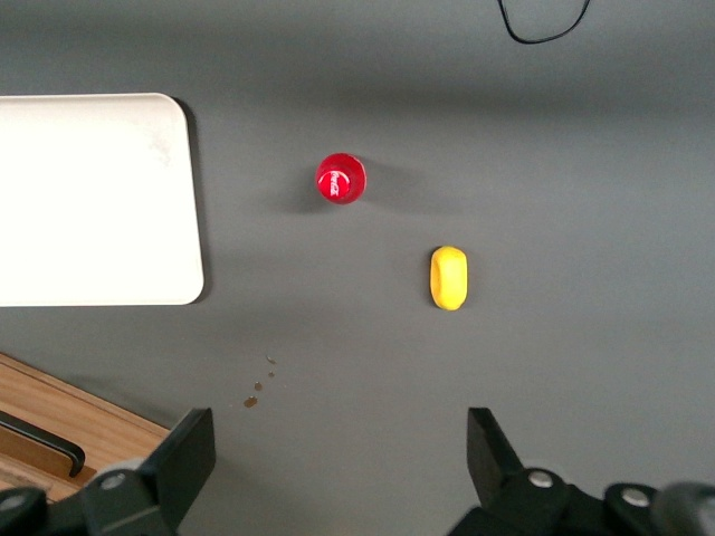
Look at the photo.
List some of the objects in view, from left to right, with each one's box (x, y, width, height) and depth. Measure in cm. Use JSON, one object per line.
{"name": "white tray", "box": [0, 94, 203, 212], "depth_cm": 55.0}
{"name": "wooden drawer box", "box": [0, 354, 169, 147], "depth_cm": 56.6}
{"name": "red bottle cap", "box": [315, 153, 51, 51], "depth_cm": 36.2}
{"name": "yellow plastic object", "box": [430, 246, 38, 64], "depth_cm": 52.2}

